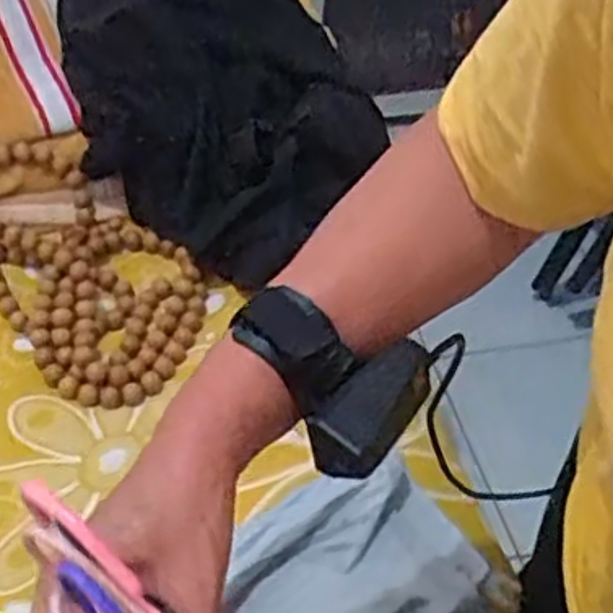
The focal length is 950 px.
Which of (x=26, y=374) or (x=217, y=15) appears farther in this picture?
(x=217, y=15)

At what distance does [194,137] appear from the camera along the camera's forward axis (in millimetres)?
953

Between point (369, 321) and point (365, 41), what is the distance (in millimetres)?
1460

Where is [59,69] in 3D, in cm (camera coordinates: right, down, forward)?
(-25.0, -23.8, 95.5)

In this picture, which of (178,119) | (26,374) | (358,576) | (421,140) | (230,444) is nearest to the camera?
(230,444)

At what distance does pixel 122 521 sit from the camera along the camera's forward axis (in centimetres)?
37.5

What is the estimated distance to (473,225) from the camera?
18.22 inches

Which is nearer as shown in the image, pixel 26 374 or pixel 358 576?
pixel 358 576

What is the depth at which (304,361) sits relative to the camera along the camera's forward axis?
1.417ft

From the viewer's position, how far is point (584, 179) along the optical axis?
1.272 feet

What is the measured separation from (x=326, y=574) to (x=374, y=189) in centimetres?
37.8

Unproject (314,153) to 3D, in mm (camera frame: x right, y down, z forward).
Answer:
(7, -150, 951)

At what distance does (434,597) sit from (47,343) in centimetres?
41.0

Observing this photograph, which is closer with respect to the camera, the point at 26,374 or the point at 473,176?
the point at 473,176

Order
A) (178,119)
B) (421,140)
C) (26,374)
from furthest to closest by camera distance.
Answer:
(178,119) > (26,374) > (421,140)

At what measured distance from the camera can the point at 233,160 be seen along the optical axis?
934mm

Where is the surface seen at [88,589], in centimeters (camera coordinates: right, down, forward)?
(-7.3, 9.5, 30.9)

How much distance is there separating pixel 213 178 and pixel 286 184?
0.072 meters

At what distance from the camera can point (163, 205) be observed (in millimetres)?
948

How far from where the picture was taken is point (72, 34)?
0.951 meters

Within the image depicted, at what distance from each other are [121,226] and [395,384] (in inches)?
22.68

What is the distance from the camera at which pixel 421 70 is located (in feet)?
6.382

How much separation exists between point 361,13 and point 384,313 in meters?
1.441
